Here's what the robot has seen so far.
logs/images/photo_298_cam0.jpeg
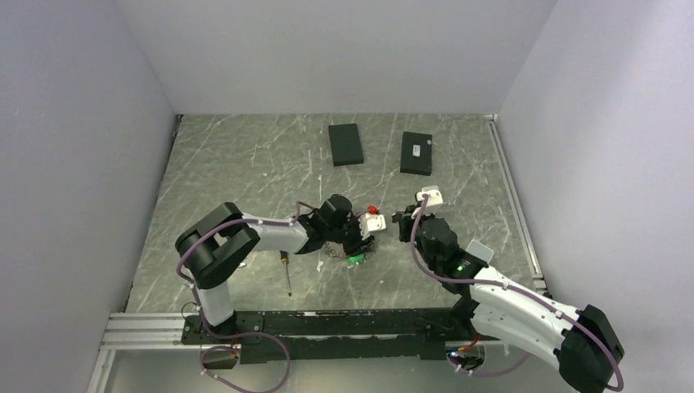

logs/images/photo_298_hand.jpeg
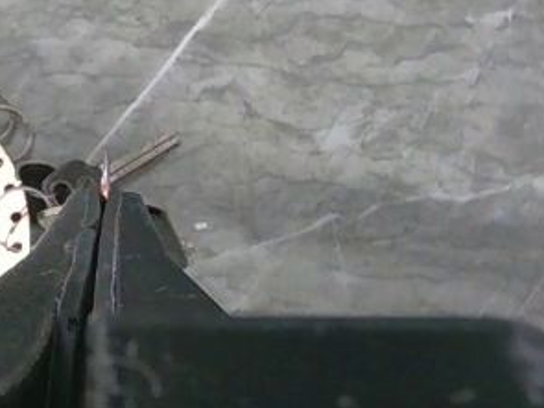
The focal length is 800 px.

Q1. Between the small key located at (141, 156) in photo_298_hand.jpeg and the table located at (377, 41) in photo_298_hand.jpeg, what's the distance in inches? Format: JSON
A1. {"result_in": 3.9}

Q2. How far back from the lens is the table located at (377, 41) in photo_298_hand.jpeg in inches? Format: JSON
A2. {"result_in": 12.1}

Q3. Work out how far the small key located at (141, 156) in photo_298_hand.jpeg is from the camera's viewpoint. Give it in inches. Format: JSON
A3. {"result_in": 11.5}

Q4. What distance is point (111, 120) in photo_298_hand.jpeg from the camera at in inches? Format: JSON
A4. {"result_in": 11.6}

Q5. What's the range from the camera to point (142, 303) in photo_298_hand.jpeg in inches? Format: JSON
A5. {"result_in": 3.5}

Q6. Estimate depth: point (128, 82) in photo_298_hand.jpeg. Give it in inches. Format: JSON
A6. {"result_in": 11.8}

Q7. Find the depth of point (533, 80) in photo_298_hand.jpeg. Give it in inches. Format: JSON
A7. {"result_in": 12.0}

